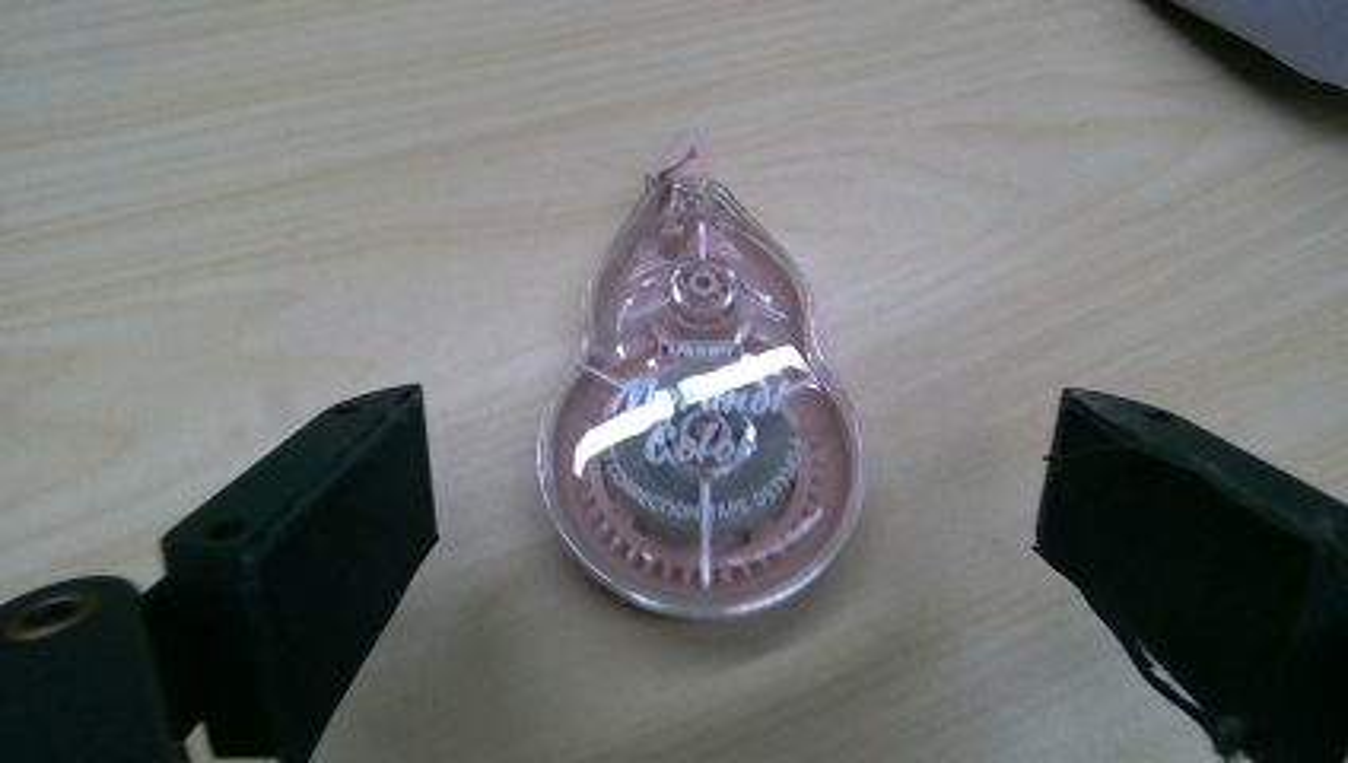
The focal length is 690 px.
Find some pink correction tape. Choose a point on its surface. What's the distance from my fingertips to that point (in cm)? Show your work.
Where the fingertips would meet: at (733, 427), depth ≈ 11.4 cm
Pink correction tape: at (701, 443), depth ≈ 10.5 cm
Forward = object depth - fingertip depth = 10.5 - 11.4 = -0.9 cm
Right of the fingertips ≈ -0.6 cm
Down from the fingertips ≈ 0.2 cm
Distance = √(forward² + right² + down²) = √((-0.9)² + (-0.6)² + 0.2²) = 1.1 cm
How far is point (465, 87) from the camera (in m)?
0.166
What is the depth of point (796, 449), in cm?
10.8
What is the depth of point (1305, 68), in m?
0.168
